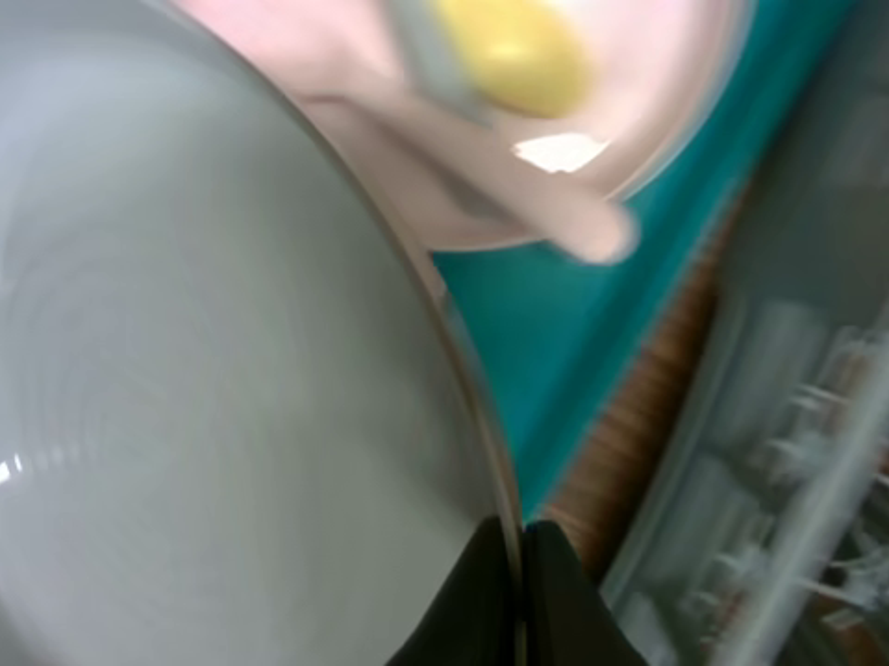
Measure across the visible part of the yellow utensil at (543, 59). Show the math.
Physical size ≈ 4.2 cm
Opposite edges: (462, 59), (588, 59)
Apparent size = 588 - 462 = 126 px
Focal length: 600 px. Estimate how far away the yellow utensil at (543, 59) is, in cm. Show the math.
Depth = focal length × physical size / apparent size = 600 × 4.2 / 126 = 20.0 cm
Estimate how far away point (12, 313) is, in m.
0.133
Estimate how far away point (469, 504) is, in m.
0.113
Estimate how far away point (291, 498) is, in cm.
12.9
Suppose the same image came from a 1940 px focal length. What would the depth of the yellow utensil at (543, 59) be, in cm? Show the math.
Depth = focal length × physical size / apparent size = 1940 × 4.2 / 126 = 64.7 cm
